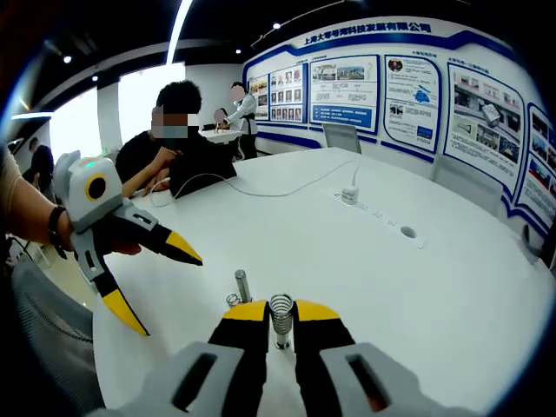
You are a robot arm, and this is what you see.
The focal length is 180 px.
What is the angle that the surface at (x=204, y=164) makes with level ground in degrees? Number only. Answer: 73
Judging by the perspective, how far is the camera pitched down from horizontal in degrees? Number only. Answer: 30
